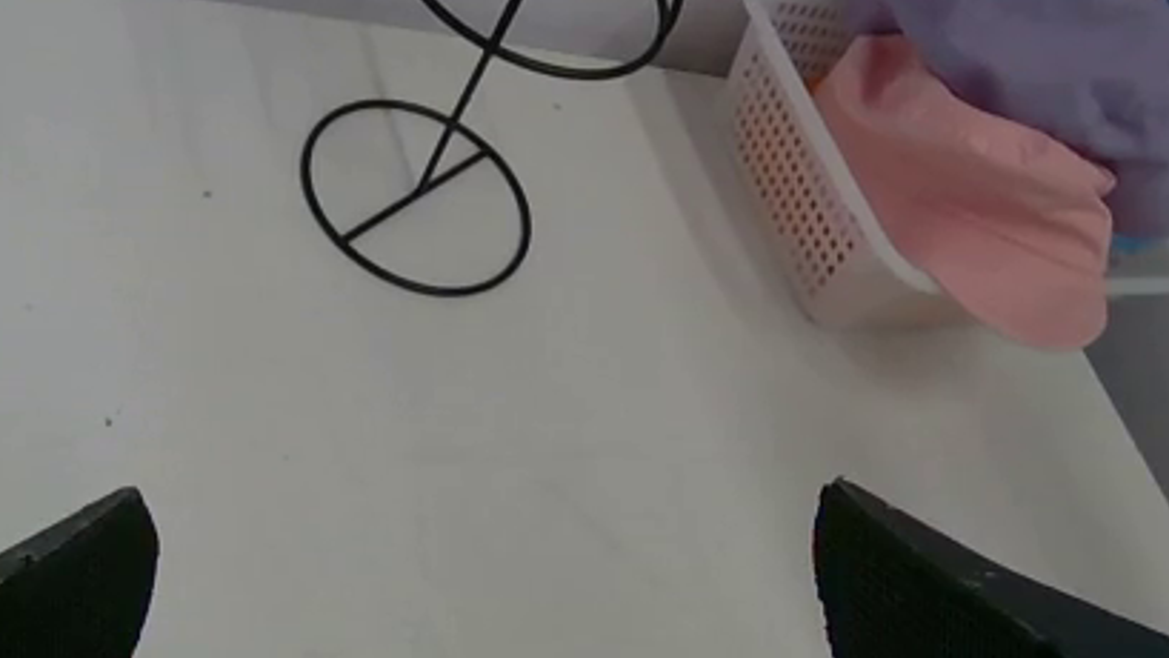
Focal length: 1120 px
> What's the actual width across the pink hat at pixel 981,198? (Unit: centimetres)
9.6 cm
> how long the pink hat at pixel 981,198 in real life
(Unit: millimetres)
212 mm
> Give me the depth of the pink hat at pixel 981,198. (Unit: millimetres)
659 mm
